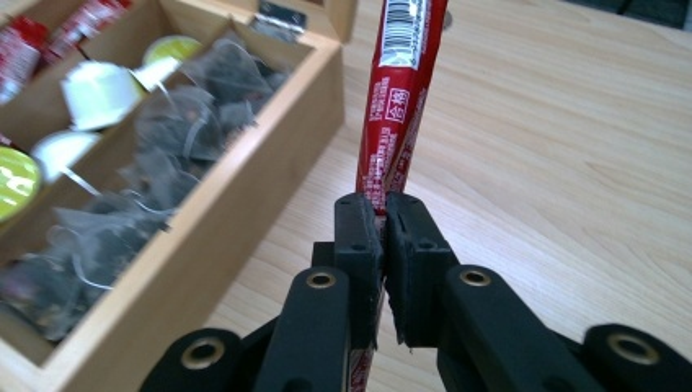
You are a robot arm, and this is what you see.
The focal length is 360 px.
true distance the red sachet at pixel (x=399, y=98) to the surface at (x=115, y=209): 17 centimetres
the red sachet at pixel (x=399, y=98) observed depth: 10 centimetres
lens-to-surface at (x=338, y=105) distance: 26 centimetres
